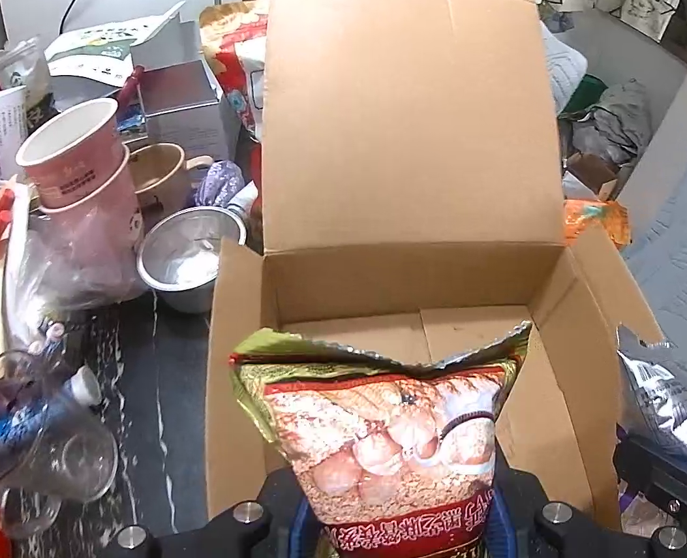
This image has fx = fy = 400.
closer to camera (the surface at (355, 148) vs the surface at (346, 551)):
surface at (346, 551)
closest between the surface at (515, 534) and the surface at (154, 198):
surface at (515, 534)
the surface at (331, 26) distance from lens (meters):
0.257
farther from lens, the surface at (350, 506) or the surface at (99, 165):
surface at (99, 165)
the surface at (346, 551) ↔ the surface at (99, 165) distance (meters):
0.284
